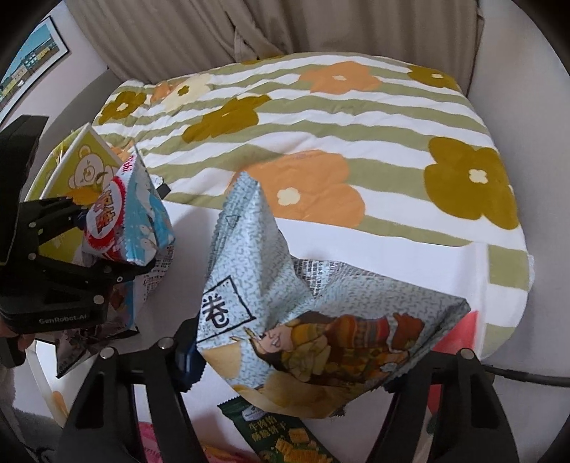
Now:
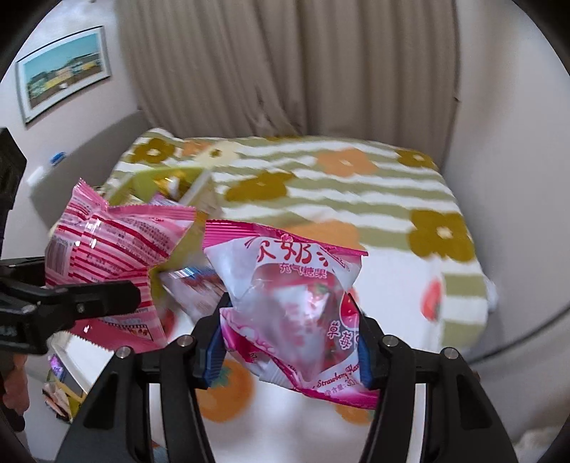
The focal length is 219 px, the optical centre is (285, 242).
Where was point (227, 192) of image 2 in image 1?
[185, 132]
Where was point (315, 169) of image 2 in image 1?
[297, 87]
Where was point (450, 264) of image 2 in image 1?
[486, 228]
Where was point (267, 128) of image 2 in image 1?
[245, 53]
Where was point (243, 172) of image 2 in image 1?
[211, 104]
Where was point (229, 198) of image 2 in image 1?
[188, 138]
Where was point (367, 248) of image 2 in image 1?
[363, 193]
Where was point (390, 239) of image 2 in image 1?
[398, 179]
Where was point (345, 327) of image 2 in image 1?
moved
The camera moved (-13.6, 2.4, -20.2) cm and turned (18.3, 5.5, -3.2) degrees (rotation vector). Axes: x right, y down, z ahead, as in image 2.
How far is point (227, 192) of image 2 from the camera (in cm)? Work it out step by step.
Same point in image 1: (185, 132)
Lens distortion: too large to triangulate
Depth by eye ≈ 87.3 cm
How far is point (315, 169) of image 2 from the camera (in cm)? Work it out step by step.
Same point in image 1: (297, 87)
Lens distortion: too large to triangulate
Depth by eye ≈ 93.6 cm
